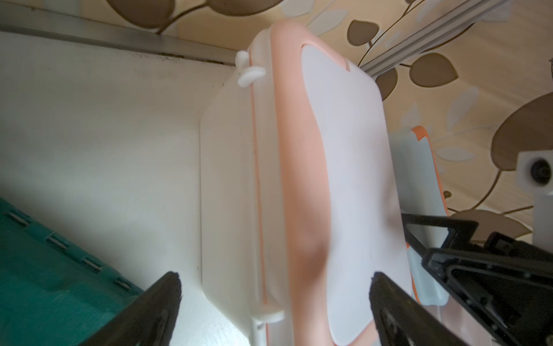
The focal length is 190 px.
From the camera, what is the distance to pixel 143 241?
0.587 feet

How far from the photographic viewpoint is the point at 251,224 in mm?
116

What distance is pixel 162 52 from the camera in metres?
0.226

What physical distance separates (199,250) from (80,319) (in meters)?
0.103

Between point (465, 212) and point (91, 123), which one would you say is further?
point (465, 212)

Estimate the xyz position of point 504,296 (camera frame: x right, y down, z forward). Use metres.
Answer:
(0.171, 0.087, 0.144)

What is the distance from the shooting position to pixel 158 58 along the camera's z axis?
22.0cm

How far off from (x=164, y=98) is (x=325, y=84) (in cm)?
18.1

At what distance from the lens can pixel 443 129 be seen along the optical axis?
466 mm

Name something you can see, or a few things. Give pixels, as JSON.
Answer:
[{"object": "dark green case", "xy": [45, 270]}]

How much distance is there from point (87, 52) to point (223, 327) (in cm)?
29.3

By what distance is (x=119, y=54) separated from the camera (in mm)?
197

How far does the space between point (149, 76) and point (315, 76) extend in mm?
189

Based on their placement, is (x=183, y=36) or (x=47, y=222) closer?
(x=47, y=222)

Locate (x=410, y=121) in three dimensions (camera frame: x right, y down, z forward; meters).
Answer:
(0.359, -0.126, 0.512)

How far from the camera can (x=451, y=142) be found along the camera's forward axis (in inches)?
18.16

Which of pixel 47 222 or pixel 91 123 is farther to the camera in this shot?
pixel 91 123

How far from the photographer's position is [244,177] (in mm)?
127
